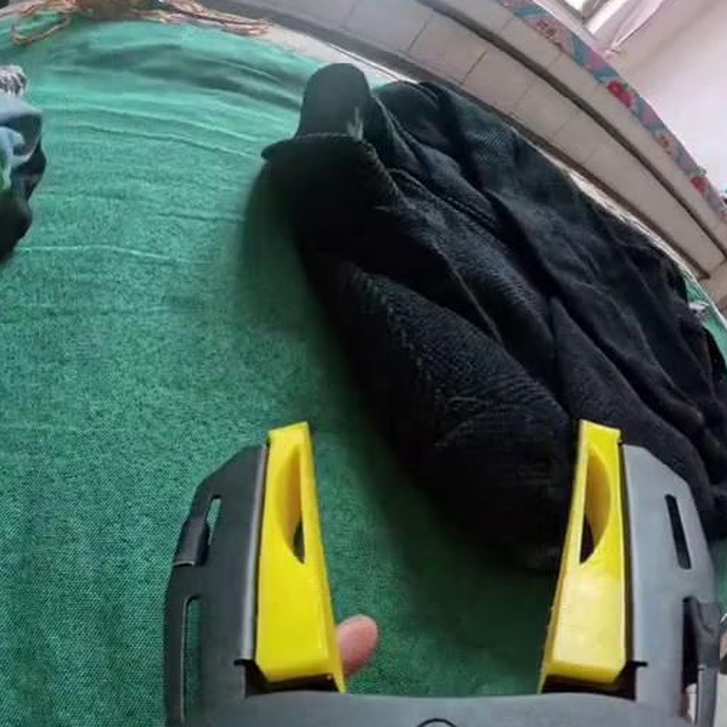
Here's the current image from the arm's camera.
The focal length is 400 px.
How far into the scene is pixel <324, 281>, counting from the camera? ~21.8 centimetres
What's the depth of pixel <574, 155> in this frame? ~143.3 centimetres
Quick one: depth of pixel <450, 194>? ~31.5 centimetres
